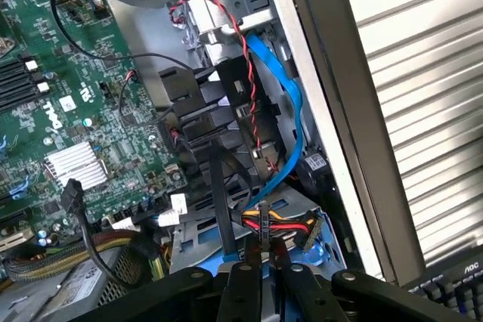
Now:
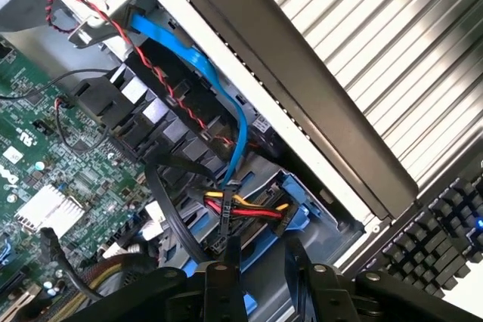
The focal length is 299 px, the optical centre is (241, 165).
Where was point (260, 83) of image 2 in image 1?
[335, 129]
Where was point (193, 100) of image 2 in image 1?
[258, 120]
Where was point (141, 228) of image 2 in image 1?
[160, 213]
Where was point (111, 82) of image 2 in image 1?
[195, 77]
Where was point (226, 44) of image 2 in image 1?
[322, 87]
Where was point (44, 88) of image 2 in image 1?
[122, 57]
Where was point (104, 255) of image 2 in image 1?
[113, 226]
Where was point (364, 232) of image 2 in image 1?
hidden
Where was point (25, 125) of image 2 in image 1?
[90, 82]
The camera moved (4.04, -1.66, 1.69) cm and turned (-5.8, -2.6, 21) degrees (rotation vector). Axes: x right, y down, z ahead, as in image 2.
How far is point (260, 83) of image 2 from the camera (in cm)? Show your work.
In image 1: (335, 129)
Lens distortion: small
Corrected for the turn = (335, 129) rotated by (5.8, 2.6, -21) degrees = (327, 62)
Shift in x = 327 − 260 = 67 px
Pixels from centre = 327 − 241 = 86 px
Depth = (focal length × move right − pixels from centre × move ahead) ÷ shift = (299 × 4.04 − 86 × 1.69) ÷ 67 = (1207.96 − 145.34) ÷ 67 = 1062.62 ÷ 67 = 15.9 cm
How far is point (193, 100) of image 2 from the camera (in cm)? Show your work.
In image 1: (258, 120)
Lens distortion: small
Corrected for the turn = (258, 120) rotated by (5.8, 2.6, -21) degrees = (249, 83)
Shift in x = 249 − 193 = 56 px
Pixels from centre = 249 − 241 = 8 px
Depth = (focal length × move right − pixels from centre × move ahead) ÷ shift = (299 × 4.04 − 8 × 1.69) ÷ 56 = (1207.96 − 13.52) ÷ 56 = 1194.44 ÷ 56 = 21.3 cm
